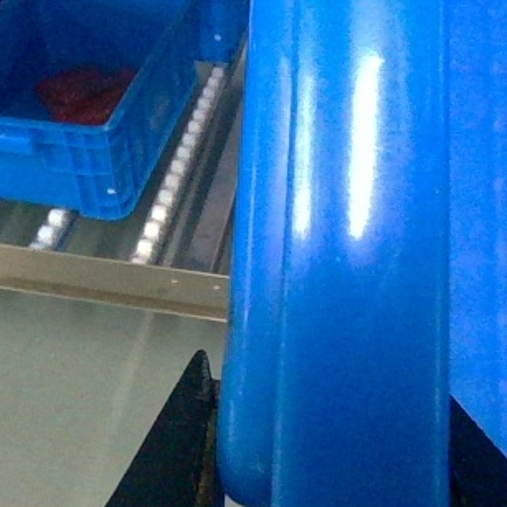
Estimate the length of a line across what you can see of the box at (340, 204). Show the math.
True size ≈ 2.1 cm
Opposite edges: (238, 204), (446, 204)
Apparent size = 446 - 238 = 208 px
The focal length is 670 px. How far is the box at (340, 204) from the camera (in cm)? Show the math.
Depth = focal length × true size / apparent size = 670 × 2.1 / 208 = 6.8 cm
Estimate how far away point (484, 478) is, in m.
0.07
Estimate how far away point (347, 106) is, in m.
0.07
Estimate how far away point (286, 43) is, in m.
0.07
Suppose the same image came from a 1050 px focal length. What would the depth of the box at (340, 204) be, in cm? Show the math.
Depth = focal length × true size / apparent size = 1050 × 2.1 / 208 = 10.6 cm
